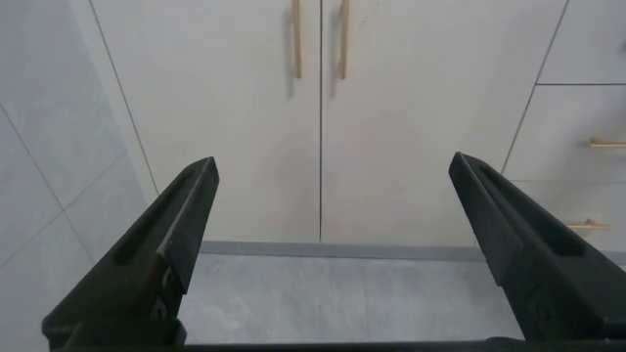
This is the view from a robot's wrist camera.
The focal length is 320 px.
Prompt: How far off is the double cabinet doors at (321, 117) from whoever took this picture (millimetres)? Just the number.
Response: 652

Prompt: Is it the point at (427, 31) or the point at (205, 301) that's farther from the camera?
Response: point at (205, 301)

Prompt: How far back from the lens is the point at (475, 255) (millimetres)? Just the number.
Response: 927

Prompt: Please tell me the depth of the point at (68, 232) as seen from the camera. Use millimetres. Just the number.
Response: 560

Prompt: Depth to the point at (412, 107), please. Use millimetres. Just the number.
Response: 628

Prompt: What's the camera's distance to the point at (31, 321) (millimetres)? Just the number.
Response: 493

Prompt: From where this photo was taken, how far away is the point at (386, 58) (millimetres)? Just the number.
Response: 577

